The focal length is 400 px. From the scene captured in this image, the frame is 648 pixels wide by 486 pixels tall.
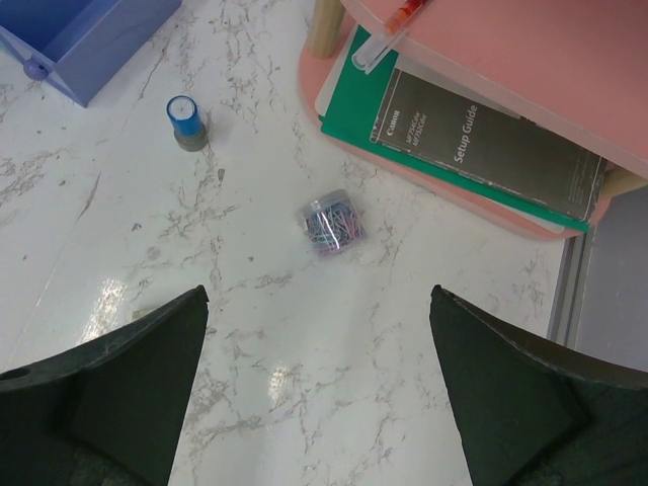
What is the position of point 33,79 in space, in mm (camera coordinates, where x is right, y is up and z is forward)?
(-275, 157, 374)

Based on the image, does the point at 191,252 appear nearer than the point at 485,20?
No

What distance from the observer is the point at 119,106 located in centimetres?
41.5

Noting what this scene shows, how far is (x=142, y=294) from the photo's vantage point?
0.385m

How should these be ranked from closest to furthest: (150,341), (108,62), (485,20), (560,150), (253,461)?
(150,341), (485,20), (253,461), (108,62), (560,150)

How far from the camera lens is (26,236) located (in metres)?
0.377

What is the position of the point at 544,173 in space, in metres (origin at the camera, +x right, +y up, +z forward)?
(0.241, 0.076, 0.427)

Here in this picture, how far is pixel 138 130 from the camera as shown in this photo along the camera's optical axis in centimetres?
41.3

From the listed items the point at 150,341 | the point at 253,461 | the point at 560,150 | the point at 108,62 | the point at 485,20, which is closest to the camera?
the point at 150,341

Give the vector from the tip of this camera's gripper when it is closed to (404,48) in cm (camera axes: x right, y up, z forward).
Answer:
(5.7, 15.3, 11.6)

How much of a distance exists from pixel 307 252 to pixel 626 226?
1.334 ft

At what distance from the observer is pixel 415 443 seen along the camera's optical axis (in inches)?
15.81

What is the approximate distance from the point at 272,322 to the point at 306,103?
23.4 centimetres

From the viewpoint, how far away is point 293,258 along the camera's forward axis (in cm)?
41.6

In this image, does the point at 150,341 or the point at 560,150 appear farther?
the point at 560,150

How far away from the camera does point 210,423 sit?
1.225 ft

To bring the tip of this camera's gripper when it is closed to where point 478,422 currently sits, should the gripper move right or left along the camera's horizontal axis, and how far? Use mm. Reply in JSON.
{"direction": "right", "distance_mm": 43}

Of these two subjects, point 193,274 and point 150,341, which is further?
point 193,274

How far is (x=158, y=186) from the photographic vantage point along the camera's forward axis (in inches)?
15.99

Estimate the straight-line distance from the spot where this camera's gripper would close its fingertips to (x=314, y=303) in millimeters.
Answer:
265

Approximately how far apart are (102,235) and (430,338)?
0.353 metres

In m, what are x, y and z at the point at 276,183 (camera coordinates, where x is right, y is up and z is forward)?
(-0.049, 0.065, 0.427)

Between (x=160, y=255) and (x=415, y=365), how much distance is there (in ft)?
0.937

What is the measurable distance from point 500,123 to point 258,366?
1.195 ft

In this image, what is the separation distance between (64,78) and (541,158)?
0.483 meters

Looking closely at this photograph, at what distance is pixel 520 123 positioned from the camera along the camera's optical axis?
433mm

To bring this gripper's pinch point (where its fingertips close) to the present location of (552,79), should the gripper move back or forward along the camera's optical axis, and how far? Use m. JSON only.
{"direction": "forward", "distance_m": 0.122}
